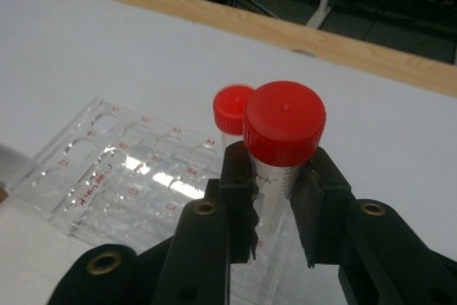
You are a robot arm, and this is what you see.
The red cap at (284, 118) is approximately 2 centimetres in width.
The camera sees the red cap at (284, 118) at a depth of 7 centimetres.
